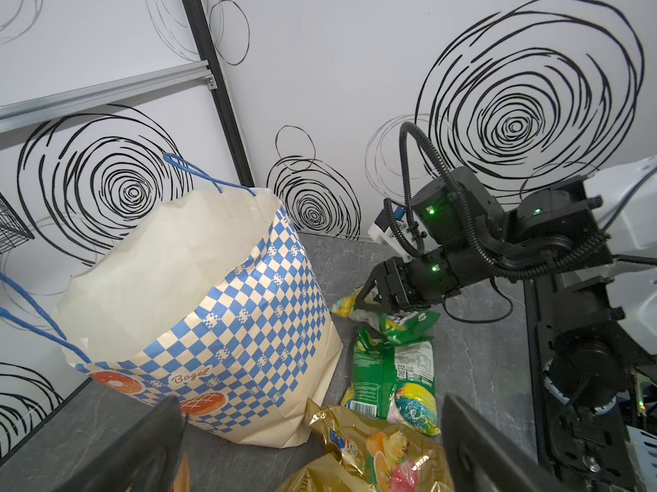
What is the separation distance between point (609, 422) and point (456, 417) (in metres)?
0.414

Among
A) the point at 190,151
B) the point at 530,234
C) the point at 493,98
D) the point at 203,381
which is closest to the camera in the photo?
the point at 203,381

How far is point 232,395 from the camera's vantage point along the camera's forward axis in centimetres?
28.0

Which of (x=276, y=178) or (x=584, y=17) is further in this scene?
(x=276, y=178)

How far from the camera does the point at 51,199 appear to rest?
459mm

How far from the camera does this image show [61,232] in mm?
476

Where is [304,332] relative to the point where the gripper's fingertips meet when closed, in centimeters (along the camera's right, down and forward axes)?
(-2.5, 5.1, 25.2)

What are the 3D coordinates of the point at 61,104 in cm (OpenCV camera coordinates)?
(-44.3, -22.0, 43.4)

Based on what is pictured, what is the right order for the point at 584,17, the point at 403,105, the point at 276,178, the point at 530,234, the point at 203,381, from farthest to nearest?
1. the point at 276,178
2. the point at 403,105
3. the point at 584,17
4. the point at 530,234
5. the point at 203,381

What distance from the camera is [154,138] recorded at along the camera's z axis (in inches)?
23.62

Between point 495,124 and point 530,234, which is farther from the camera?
point 495,124

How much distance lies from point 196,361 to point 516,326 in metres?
0.493

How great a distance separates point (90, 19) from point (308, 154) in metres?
0.475

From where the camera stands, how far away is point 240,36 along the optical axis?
63.3cm

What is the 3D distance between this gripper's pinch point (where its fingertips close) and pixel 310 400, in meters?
0.303

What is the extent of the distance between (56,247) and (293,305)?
1.584ft

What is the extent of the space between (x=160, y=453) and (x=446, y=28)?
24.34 inches

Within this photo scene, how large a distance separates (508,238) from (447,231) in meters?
0.059

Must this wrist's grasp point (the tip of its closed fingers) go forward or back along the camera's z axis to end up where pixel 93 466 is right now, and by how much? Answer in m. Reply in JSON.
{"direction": "back", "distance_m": 0.034}

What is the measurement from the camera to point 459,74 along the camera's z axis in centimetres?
50.5

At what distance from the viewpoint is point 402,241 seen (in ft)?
1.216

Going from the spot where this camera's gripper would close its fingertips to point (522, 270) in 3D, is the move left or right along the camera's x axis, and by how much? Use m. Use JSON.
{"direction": "right", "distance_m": 0.198}

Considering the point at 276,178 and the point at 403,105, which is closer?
the point at 403,105

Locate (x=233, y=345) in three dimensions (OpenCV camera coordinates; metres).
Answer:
(-0.090, 0.088, 0.255)

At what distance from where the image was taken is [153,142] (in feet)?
1.965

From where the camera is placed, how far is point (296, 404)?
1.143 ft

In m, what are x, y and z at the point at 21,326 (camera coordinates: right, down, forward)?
(-0.531, 0.131, 0.442)
